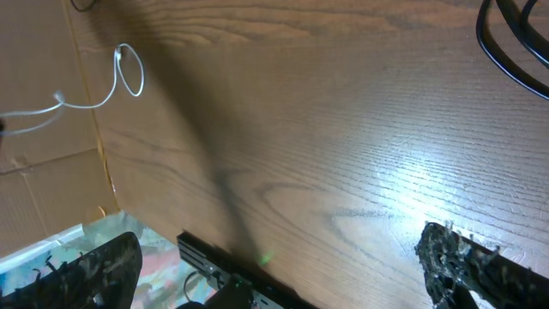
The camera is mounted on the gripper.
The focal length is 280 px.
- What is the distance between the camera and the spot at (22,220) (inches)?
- 26.9 inches
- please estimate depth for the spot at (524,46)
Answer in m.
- 0.196 metres
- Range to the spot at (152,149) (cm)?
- 60.0 centimetres
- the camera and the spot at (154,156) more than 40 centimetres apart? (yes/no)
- yes
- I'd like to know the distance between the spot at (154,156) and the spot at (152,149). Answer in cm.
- 1.6 centimetres
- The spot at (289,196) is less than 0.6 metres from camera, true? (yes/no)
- yes
